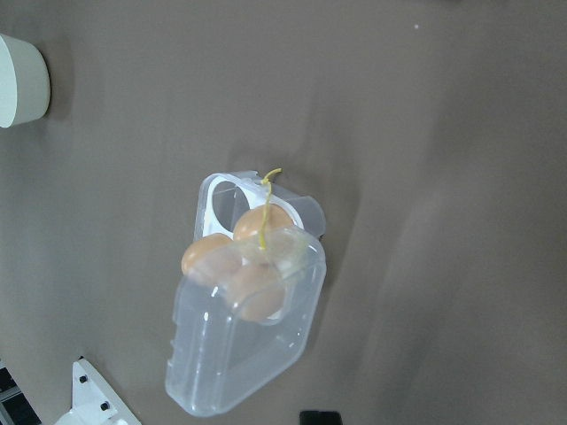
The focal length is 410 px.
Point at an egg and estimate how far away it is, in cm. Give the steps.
Location: (254, 281)
Endpoints: (252, 320), (258, 264)
Apparent size = sqrt((258 - 252)**2 + (320 - 264)**2) = 56 px
Real size ~ 2.8 cm
Distance from the camera = focal length * real size / apparent size = 410 * 2.8 / 56 = 20.5 cm
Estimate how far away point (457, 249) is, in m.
0.248
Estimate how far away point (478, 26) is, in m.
0.218
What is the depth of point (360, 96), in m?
0.267
